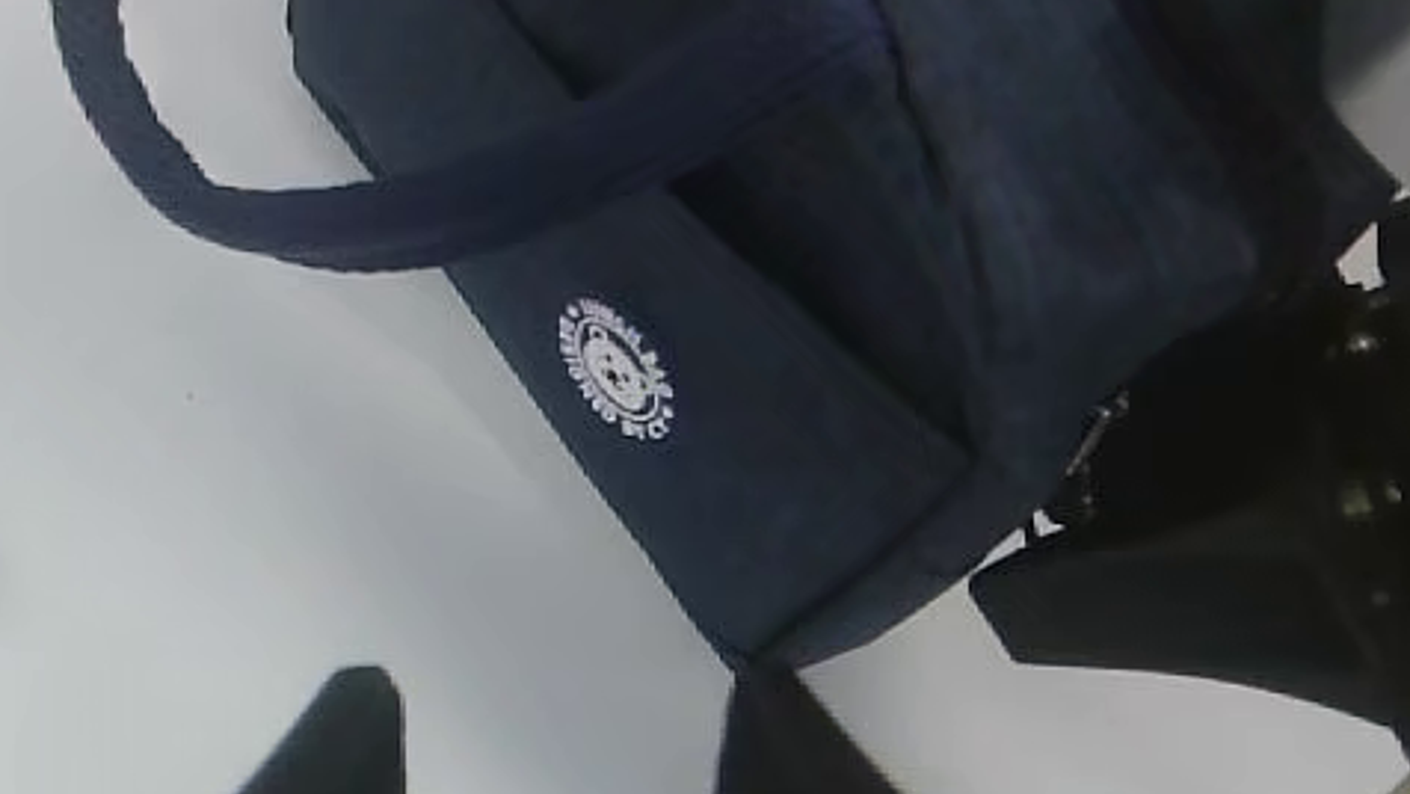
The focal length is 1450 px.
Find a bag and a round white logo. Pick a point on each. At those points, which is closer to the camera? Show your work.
Bag: pixel (836, 90), depth ~ 15.6 cm
Round white logo: pixel (611, 359), depth ~ 25.0 cm
Compare the depths: 15.6 < 25.0
Closer: bag
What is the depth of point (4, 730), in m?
0.296
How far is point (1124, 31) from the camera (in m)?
0.161
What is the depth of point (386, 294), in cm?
34.0
